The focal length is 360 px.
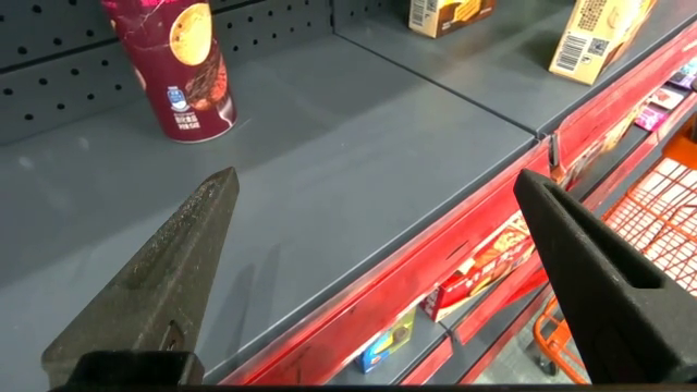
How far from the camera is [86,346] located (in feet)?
0.211

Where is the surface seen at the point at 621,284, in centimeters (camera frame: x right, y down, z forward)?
(6.0, 1.9, 7.7)

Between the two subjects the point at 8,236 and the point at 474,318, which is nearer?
the point at 8,236

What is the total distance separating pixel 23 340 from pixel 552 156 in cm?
43.3

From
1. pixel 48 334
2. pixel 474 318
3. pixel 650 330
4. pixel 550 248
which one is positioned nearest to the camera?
pixel 650 330

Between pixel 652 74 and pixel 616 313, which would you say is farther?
pixel 652 74

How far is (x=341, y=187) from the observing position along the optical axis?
11.18 inches

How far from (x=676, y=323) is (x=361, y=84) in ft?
1.159

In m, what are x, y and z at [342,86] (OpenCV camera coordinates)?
(-0.007, -0.122, 0.382)

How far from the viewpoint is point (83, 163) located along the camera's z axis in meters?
0.301

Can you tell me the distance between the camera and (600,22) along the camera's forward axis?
0.349 m

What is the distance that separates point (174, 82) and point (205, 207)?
216 mm

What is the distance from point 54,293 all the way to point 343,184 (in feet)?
0.682

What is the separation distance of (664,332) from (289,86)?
37.0cm

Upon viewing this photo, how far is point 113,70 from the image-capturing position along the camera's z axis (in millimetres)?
337

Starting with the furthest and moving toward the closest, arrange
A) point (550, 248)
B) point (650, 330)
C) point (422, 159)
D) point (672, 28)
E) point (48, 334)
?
1. point (672, 28)
2. point (422, 159)
3. point (48, 334)
4. point (550, 248)
5. point (650, 330)

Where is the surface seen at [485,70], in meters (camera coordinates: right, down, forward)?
(0.154, -0.147, 0.400)

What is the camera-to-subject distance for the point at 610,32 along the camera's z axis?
0.348 metres

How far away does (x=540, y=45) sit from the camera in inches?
17.28

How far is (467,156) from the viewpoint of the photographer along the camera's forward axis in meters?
0.310

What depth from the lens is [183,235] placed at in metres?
0.092

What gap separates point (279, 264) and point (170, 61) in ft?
0.563
